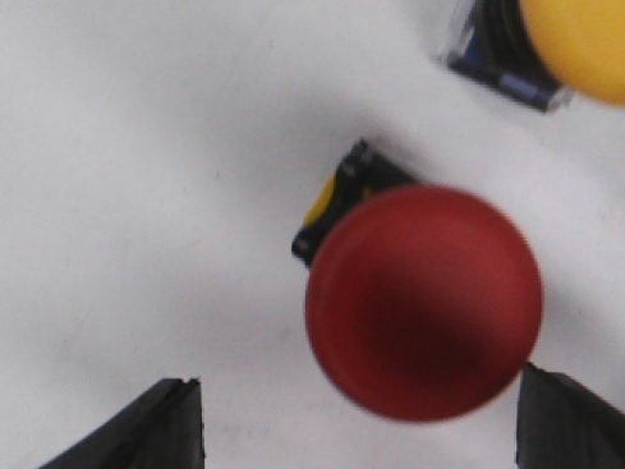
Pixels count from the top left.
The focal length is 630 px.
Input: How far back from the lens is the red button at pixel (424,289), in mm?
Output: Around 98 millimeters.
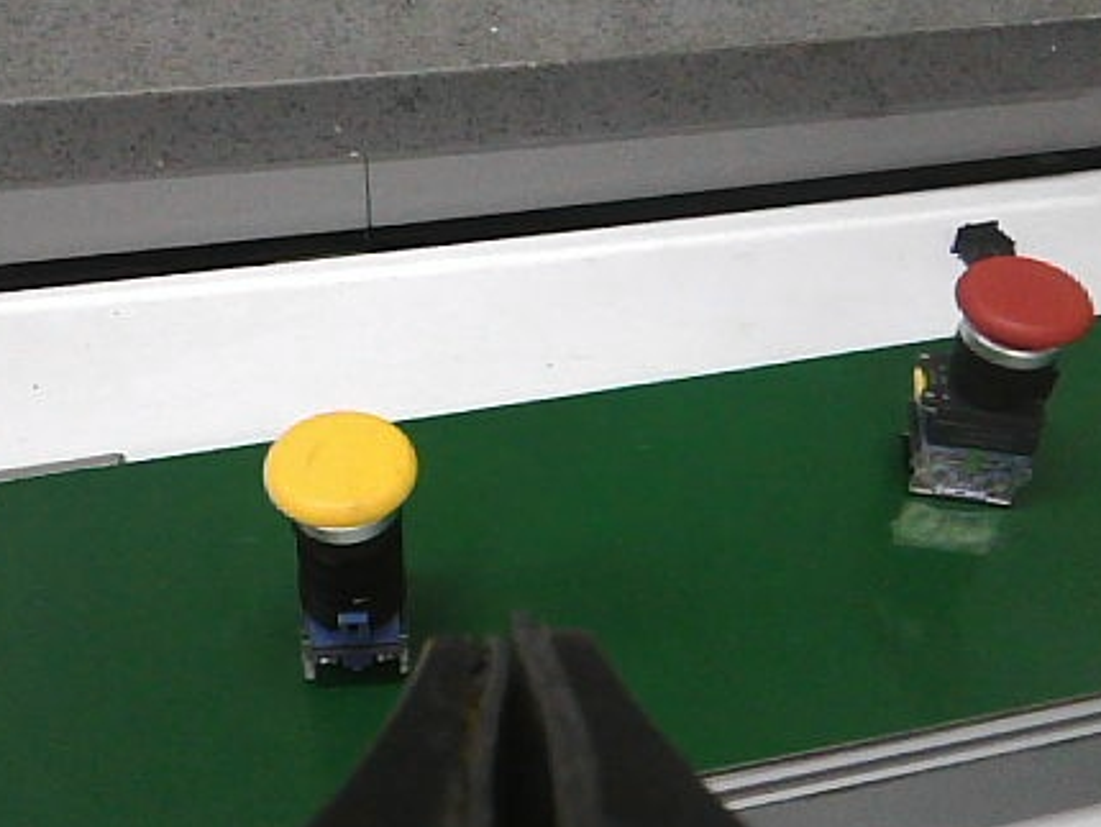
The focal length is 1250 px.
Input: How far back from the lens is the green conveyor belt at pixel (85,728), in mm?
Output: Around 342 millimeters.
